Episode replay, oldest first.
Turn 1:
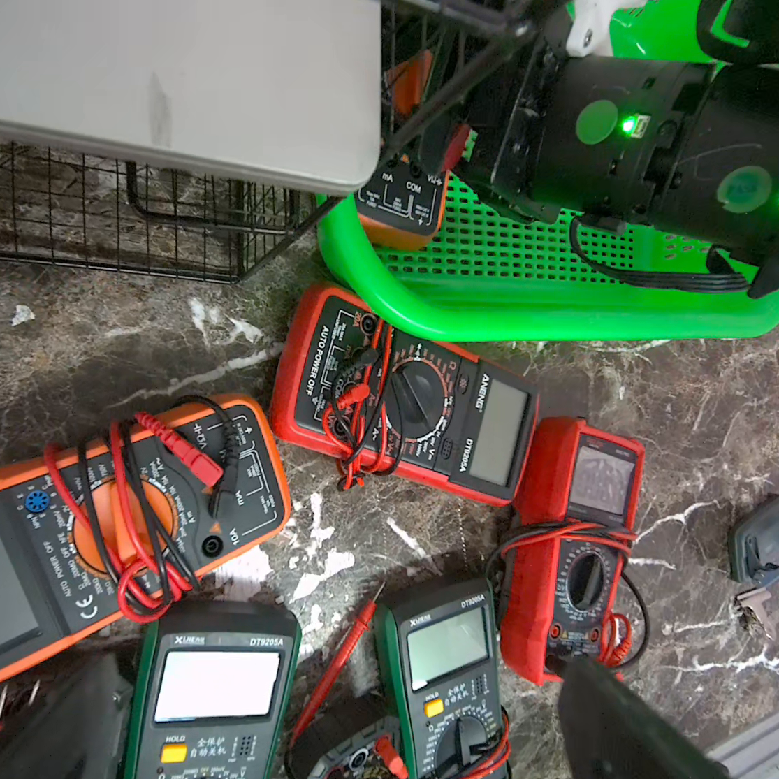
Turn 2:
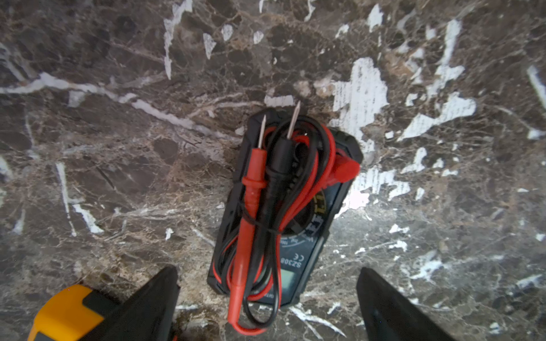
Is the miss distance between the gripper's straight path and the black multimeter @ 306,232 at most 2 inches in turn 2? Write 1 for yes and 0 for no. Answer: 1
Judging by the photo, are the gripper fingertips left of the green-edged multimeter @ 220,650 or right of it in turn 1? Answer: Right
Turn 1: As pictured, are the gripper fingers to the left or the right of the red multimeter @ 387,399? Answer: Left
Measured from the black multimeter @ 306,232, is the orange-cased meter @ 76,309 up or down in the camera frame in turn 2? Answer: Down
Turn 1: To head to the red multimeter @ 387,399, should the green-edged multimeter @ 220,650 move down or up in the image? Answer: Up
